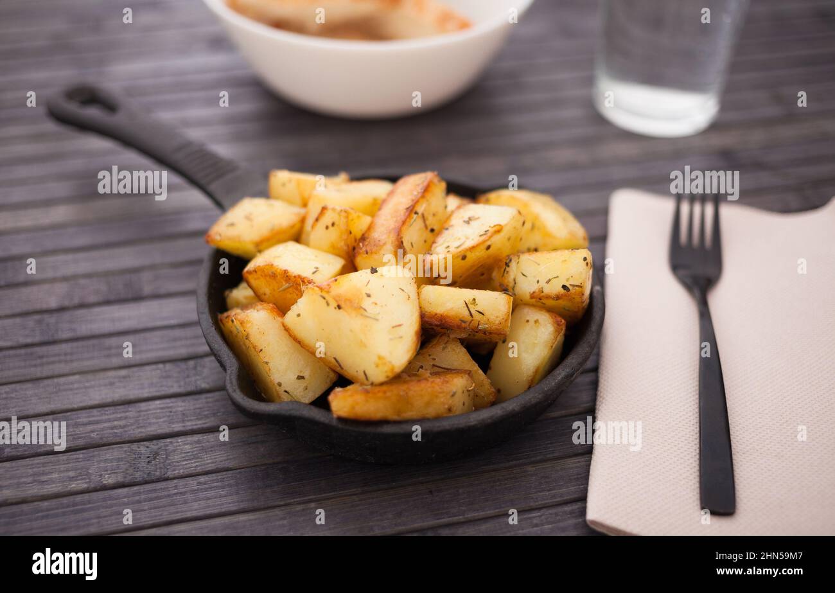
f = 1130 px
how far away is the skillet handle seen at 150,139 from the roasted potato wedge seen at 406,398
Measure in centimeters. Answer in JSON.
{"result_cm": 25.5}
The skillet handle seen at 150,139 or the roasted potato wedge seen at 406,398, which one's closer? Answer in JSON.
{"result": "roasted potato wedge"}
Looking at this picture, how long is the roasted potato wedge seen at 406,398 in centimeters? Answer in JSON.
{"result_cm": 5.6}
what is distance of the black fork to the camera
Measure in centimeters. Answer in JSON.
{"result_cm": 49.5}
